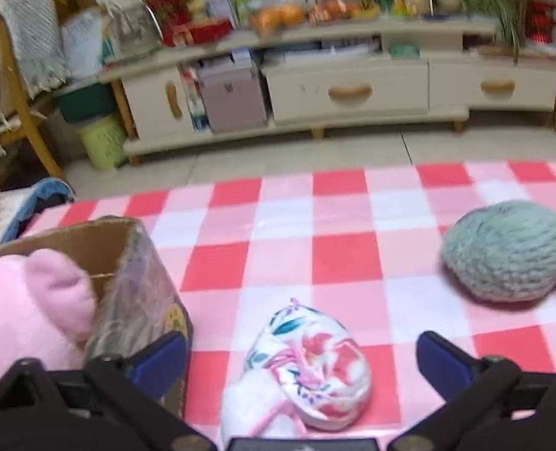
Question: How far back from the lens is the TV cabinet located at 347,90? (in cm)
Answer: 112.3 cm

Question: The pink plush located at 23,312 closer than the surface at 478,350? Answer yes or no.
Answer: yes

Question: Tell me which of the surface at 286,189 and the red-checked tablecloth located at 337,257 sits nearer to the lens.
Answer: the red-checked tablecloth located at 337,257

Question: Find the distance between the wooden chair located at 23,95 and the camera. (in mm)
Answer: 1083 mm

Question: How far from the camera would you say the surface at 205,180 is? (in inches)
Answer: 48.3 in

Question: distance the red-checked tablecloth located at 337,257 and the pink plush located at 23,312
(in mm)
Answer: 218 mm

